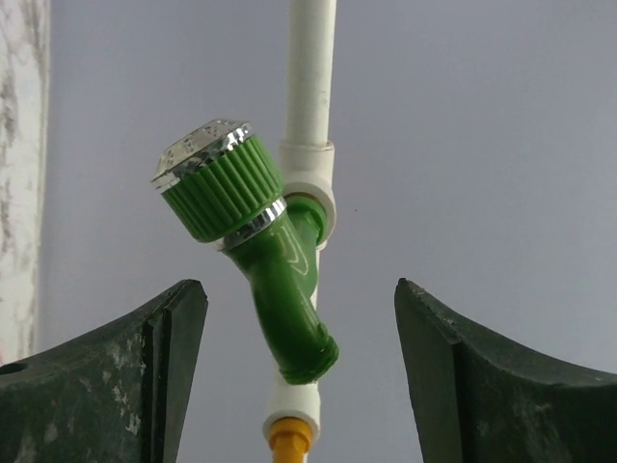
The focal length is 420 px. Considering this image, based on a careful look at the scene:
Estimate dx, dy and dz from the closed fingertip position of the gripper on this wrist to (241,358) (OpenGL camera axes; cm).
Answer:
(-10.4, -18.2, -51.8)

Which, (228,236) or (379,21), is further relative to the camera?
(379,21)

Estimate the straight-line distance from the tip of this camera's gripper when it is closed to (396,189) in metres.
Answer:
0.55

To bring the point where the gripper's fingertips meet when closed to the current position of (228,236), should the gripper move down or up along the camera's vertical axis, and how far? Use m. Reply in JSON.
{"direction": "up", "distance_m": 0.018}

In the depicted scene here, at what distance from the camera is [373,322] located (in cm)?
67.0

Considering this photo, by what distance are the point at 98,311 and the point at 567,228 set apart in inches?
30.09

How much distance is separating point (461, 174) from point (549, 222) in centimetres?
16.5

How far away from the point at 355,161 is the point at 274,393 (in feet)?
1.52

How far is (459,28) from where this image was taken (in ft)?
2.26

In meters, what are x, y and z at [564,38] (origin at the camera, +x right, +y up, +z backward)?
(0.428, 0.324, -0.689)

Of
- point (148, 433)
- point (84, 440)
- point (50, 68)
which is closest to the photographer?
point (84, 440)

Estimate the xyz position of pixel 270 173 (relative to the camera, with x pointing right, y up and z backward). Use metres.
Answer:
(-0.013, 0.020, -0.143)

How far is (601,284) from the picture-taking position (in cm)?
67.5

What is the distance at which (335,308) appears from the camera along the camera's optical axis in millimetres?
669

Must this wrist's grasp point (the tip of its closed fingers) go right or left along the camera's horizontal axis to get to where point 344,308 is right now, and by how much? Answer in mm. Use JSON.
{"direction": "right", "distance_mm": 61}

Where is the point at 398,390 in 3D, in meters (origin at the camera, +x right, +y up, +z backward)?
(0.145, -0.255, -0.668)

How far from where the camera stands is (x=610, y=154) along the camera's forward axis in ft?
2.22

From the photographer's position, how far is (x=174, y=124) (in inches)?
26.45

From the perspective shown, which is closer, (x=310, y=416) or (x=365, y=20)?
(x=310, y=416)

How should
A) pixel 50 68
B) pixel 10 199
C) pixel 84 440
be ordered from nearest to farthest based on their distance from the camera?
pixel 84 440 → pixel 10 199 → pixel 50 68

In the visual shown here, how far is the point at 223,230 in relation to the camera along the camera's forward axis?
13.2cm

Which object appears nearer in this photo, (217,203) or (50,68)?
(217,203)

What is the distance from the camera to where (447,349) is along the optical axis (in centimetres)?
8.8

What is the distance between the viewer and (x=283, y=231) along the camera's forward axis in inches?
5.64

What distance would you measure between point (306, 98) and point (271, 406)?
193 mm

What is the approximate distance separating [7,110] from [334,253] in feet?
1.63

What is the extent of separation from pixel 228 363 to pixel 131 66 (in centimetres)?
49.9
